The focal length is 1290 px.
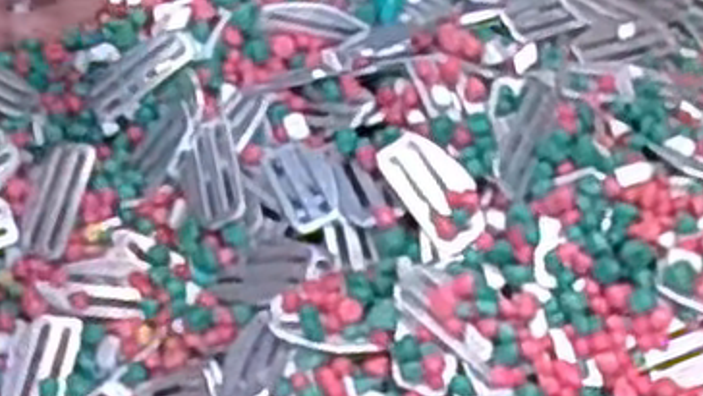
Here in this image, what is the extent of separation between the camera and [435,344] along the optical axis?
53.5cm

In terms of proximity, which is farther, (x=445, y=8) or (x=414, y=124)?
(x=445, y=8)

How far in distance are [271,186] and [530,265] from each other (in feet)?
0.431

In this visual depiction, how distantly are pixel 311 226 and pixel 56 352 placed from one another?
0.132 metres

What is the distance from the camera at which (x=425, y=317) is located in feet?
1.763

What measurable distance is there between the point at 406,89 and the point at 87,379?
20.0 centimetres

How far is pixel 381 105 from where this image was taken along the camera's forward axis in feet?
2.034

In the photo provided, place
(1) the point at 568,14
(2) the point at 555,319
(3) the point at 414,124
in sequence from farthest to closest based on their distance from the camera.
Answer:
(1) the point at 568,14 → (3) the point at 414,124 → (2) the point at 555,319

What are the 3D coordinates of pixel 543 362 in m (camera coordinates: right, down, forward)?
(0.080, 0.069, 0.536)

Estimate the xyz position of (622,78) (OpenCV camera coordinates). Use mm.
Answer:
(132, -58, 622)

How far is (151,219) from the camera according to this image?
2.076ft

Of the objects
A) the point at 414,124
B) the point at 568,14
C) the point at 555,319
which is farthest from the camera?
the point at 568,14

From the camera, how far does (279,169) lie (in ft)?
2.017

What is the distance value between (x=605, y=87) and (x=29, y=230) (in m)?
0.289

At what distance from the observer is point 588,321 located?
538 mm

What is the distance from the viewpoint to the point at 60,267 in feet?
2.060

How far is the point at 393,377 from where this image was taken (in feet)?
1.763

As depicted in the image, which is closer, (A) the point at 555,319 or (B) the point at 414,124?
(A) the point at 555,319

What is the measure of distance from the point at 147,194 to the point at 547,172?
203mm

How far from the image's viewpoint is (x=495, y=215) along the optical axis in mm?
567

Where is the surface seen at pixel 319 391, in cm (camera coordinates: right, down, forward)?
(-1.3, 8.1, 54.1)

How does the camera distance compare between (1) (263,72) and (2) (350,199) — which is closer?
(2) (350,199)

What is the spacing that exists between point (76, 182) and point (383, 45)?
168mm
